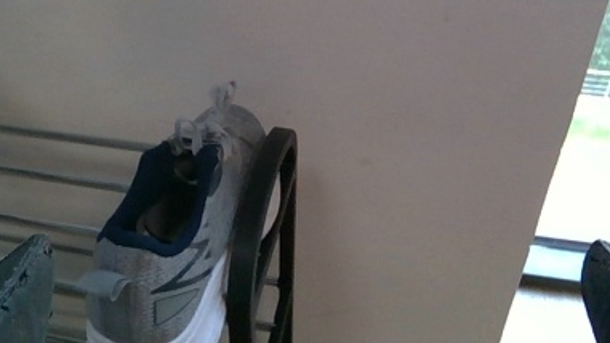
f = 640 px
To get my fingers lined up with the placed shoe seen at (162, 274), which way and how far do I move sideways (cm)? Positive means right. Answer: -7.1
Would moving the gripper 40 cm in its pointing direction leave it still before the placed shoe seen at (162, 274)? Answer: nope
